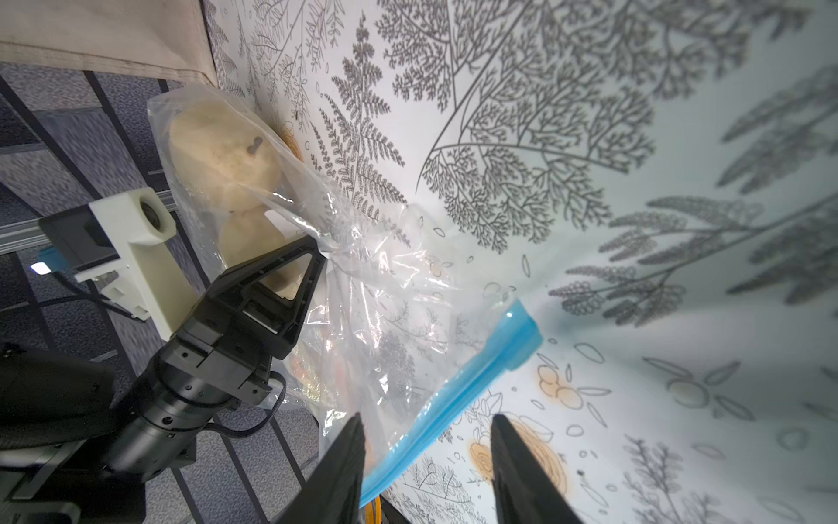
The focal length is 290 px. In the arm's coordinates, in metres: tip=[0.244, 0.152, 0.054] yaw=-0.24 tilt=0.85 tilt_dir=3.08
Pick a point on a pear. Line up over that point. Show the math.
Pear: at (217, 150)
Spot straight below the gripper: (506, 355)
Offset right in the image ≈ -0.214 m
Offset up in the image ≈ 0.042 m
Image right, in the arm's axes = (cos(yaw), sin(yaw)) = (cos(-0.24), sin(-0.24)) = (0.971, -0.238)
Image up, in the arm's axes = (-sin(yaw), cos(yaw)) = (0.238, 0.971)
Move = offset right * image right + offset up * image up = -0.214 * (0.971, -0.238) + 0.042 * (0.238, 0.971) = (-0.198, 0.092) m
Goal = tip + move = (0.244, 0.152) + (-0.198, 0.092) = (0.046, 0.244) m
Distance to move = sqrt((-0.198)^2 + 0.092^2) = 0.218 m
Lined up before moving (within 0.02 m)? 0.218 >= 0.02, so no
